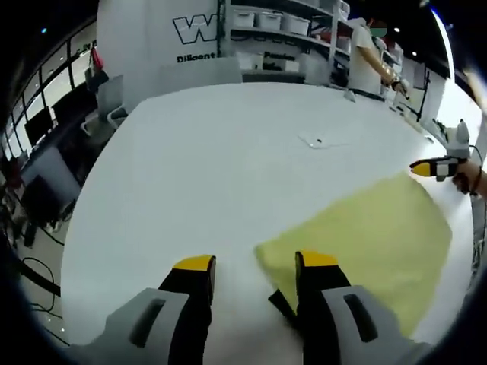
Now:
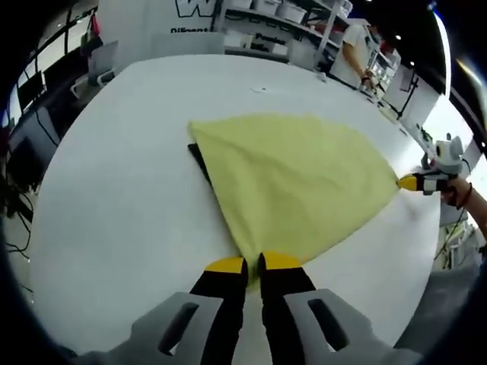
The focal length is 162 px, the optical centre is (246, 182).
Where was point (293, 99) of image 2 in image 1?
[352, 149]
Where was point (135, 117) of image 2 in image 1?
[160, 223]
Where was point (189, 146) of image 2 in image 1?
[272, 296]
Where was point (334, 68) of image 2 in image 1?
[353, 80]
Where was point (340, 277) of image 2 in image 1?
out of view
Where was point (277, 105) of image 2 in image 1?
[345, 169]
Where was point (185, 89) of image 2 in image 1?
[220, 154]
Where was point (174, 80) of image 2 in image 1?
[199, 135]
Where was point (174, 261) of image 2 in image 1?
out of view
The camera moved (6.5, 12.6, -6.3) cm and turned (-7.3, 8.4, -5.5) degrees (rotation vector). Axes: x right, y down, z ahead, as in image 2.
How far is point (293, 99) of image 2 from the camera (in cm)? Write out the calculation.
Match in image 1: (352, 149)
Lens distortion: too large to triangulate
Depth ≈ 36.0 cm
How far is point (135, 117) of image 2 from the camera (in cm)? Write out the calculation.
Match in image 1: (160, 223)
Lens distortion: too large to triangulate
Depth ≈ 21.1 cm
